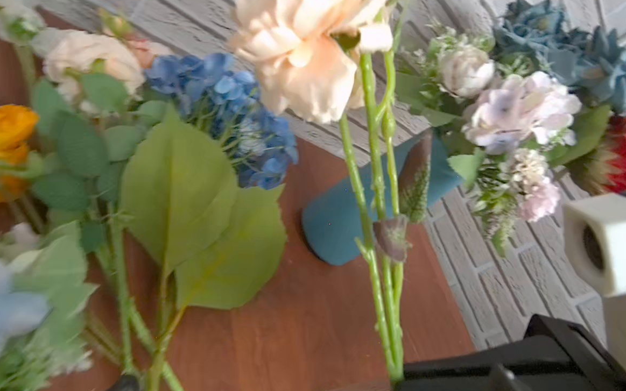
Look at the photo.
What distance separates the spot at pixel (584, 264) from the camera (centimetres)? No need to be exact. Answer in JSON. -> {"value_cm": 15}
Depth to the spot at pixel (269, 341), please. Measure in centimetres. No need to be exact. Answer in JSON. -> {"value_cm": 38}
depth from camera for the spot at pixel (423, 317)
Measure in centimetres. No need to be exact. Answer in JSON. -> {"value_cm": 65}
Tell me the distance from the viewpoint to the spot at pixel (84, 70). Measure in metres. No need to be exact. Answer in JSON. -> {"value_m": 0.31}
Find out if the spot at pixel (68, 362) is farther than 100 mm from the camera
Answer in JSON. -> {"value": true}
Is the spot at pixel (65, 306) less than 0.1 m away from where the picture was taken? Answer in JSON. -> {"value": false}
